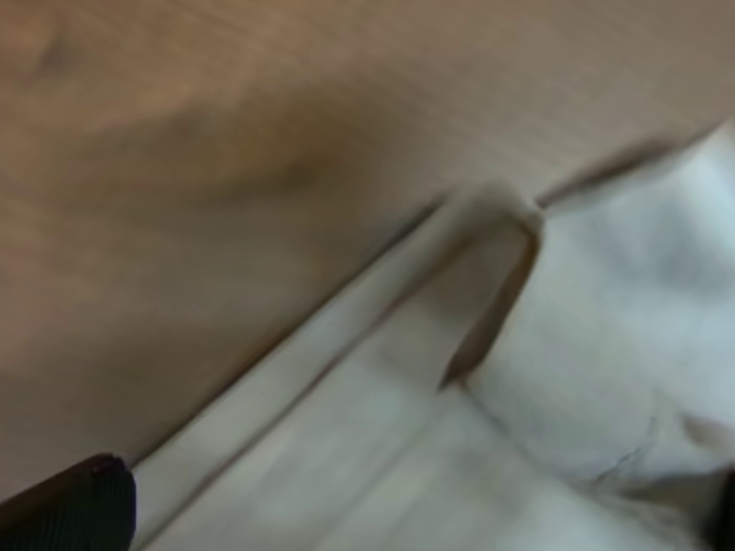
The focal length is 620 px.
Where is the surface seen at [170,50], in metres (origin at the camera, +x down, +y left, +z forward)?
(-0.056, 0.048, 0.158)

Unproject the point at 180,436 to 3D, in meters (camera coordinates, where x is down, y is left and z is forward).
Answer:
(0.040, 0.046, 0.159)

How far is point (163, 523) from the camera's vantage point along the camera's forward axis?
0.521ft

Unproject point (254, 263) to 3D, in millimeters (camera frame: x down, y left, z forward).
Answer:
(-3, 28, 158)

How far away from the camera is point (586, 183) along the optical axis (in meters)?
0.16

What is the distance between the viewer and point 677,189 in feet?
0.51

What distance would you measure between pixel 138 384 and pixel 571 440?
11.1 centimetres

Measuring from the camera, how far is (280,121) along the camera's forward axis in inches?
6.22

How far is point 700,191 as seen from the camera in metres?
0.15

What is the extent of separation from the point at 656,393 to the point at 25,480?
0.16 meters

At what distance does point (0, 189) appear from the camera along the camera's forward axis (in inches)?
6.28

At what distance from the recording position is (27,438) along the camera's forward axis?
0.16m

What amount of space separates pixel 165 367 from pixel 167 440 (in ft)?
0.06

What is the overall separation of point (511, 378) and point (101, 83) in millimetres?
127

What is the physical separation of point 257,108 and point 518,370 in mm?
94

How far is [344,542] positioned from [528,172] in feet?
0.35

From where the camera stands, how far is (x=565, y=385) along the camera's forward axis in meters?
0.16

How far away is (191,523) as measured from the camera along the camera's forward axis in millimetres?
159
